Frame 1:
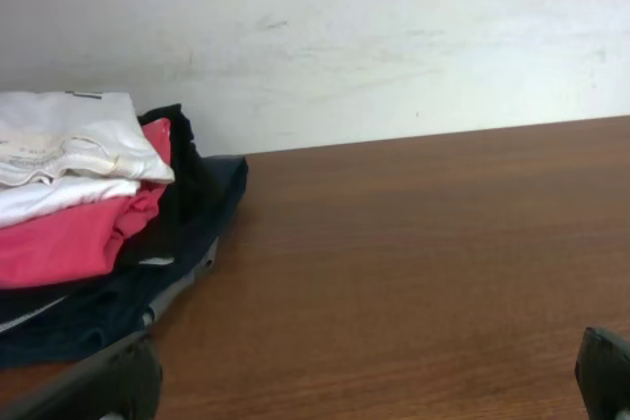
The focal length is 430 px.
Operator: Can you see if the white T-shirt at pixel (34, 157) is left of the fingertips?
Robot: Yep.
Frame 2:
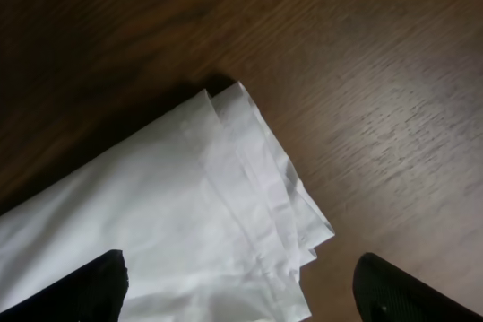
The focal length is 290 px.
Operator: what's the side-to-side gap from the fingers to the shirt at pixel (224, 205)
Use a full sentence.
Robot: In the left-right direction, the shirt at pixel (224, 205) is displaced from the claw by 0.4 in left.
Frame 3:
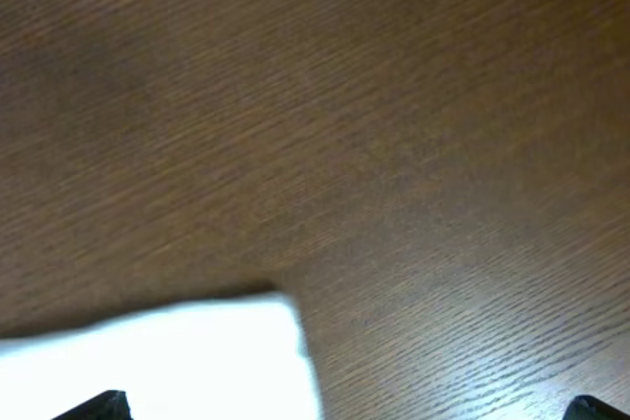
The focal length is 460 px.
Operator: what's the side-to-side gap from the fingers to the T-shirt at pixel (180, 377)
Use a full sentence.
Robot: Laterally, the T-shirt at pixel (180, 377) lies away from the gripper tips by 3.3 in left.
